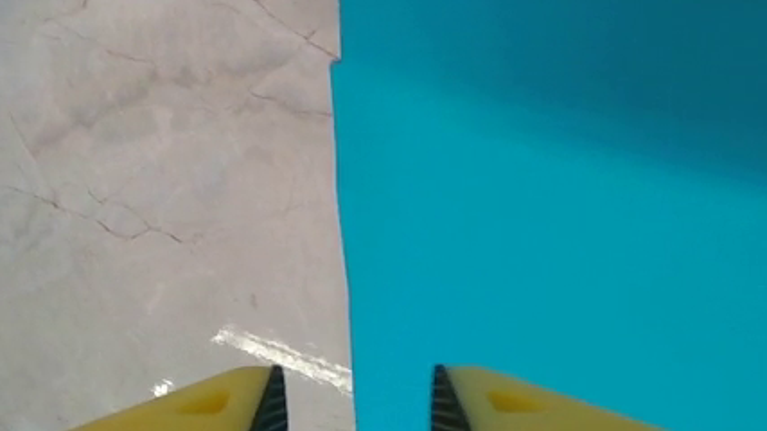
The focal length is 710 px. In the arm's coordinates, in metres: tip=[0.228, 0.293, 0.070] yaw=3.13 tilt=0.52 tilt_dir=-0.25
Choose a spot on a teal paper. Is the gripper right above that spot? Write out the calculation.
Teal paper: at (633, 74)
Spot straight below the gripper: (501, 221)
Error right in the picture ≈ 0.022 m
Error up in the picture ≈ 0.033 m
Picture right, in the arm's axes = (cos(yaw), sin(yaw)) = (cos(3.13), sin(3.13)) = (-1.000, 0.012)
Picture up, in the arm's axes = (-sin(yaw), cos(yaw)) = (-0.012, -1.000)
Move = error right × picture right + error up × picture up = 0.022 × (-1.000, 0.012) + 0.033 × (-0.012, -1.000) = (-0.022, -0.033) m
Goal = tip + move = (0.228, 0.293) + (-0.022, -0.033) = (0.206, 0.260) m
Distance to move = √((-0.022)² + (-0.033)²) = 0.040 m
Lined up (within 0.02 m)? 0.040 ≥ 0.02, so no
